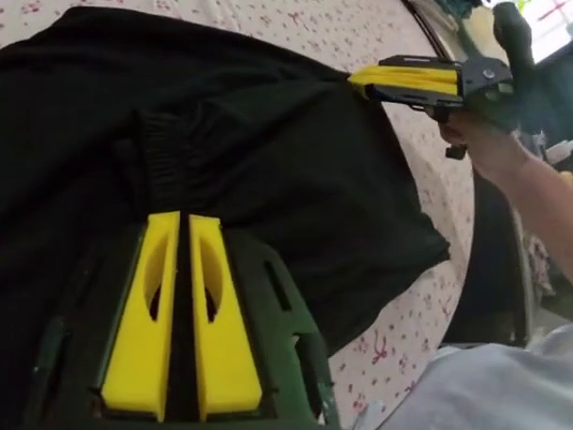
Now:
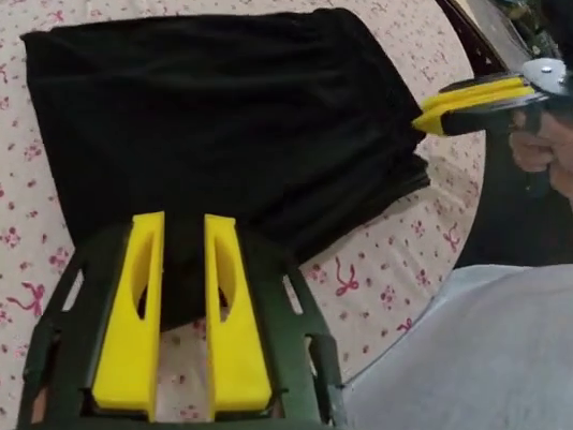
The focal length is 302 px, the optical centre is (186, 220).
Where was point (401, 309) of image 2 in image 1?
[410, 373]
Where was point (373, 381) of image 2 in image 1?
out of view
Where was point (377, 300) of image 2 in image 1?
[396, 367]
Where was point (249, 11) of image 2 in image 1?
[318, 57]
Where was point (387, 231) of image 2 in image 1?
[409, 304]
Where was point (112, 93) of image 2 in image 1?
[193, 120]
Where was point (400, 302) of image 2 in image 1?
[410, 367]
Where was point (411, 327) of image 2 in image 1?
[414, 388]
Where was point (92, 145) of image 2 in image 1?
[170, 185]
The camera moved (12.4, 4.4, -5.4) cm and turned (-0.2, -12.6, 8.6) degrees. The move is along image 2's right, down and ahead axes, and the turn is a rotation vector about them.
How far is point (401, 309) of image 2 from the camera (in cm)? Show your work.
Same point in image 1: (410, 373)
Lens distortion: too large to triangulate
Depth by eye ≈ 26.5 cm
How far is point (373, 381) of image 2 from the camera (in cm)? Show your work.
Same point in image 1: out of view, so can't triangulate
Depth by eye ≈ 23.5 cm
